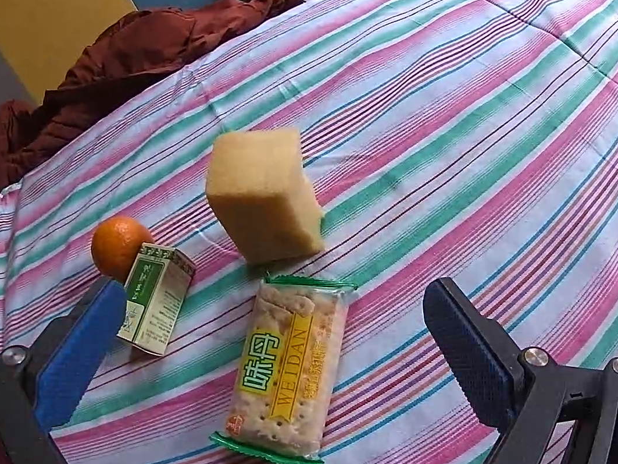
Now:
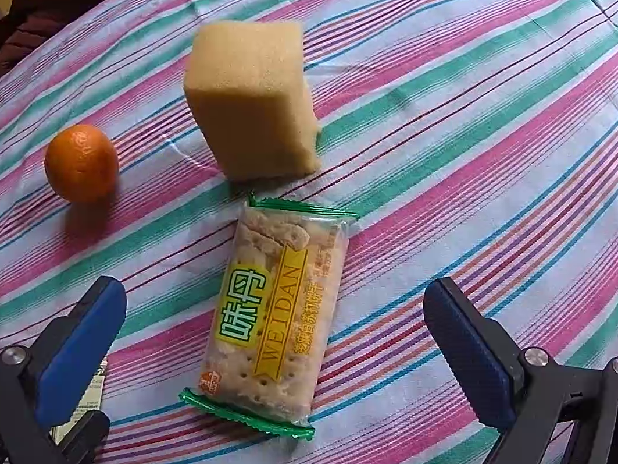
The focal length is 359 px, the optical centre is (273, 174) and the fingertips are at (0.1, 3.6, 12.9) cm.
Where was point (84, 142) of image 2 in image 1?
[126, 231]
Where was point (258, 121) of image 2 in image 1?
[267, 217]
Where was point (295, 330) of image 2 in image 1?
[304, 380]
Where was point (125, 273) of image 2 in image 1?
[164, 341]
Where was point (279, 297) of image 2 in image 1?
[290, 354]
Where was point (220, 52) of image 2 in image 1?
[232, 163]
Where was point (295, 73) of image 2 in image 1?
[294, 175]
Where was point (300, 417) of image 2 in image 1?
[310, 451]
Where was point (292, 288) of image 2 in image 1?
[300, 347]
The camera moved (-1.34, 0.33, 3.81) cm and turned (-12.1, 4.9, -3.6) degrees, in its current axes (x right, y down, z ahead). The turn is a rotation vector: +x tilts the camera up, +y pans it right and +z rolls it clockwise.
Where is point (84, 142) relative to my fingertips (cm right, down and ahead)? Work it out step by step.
In image 1: (126, 231)
Lens distortion: too large to triangulate
Depth by eye ≈ 19.0 cm
Right of the camera ≈ -11.2 cm
Down from the camera ≈ -1.9 cm
Offset = (right, down, depth) − fingertips = (-11.2, -1.9, 19.0) − (0.1, 3.6, 12.9) = (-11.3, -5.5, 6.1) cm
Would the fingertips close on that exact spot? no
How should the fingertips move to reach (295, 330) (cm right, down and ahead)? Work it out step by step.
In image 1: (304, 380)
Lens distortion: too large to triangulate
Depth by eye ≈ 13.9 cm
Right of the camera ≈ 0.9 cm
Down from the camera ≈ 6.5 cm
Offset = (right, down, depth) − fingertips = (0.9, 6.5, 13.9) − (0.1, 3.6, 12.9) = (0.8, 2.9, 1.0) cm
Would the fingertips close on that exact spot? no
